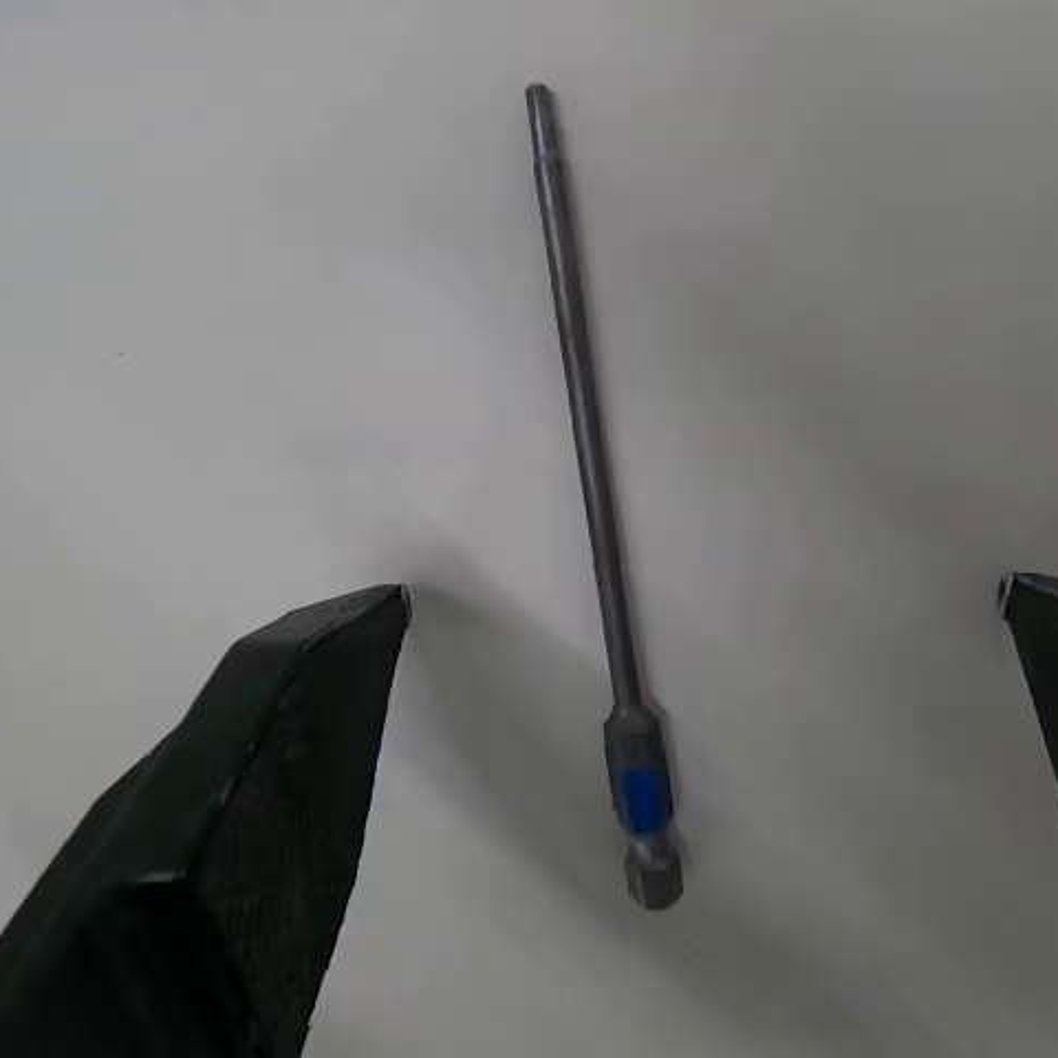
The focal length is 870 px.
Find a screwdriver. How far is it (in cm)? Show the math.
Position in the image: (638, 765)
Endpoints: (540, 84), (658, 908)
Size in pixels = √((658 - 540)² + (908 - 84)²) = 832 px
Actual size ≈ 9.7 cm
Distance = focal length × actual size / size in pixels = 870 × 9.7 / 832 = 10.1 cm
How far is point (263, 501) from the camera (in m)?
0.104
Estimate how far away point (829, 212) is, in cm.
9.8
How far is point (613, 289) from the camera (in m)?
0.100
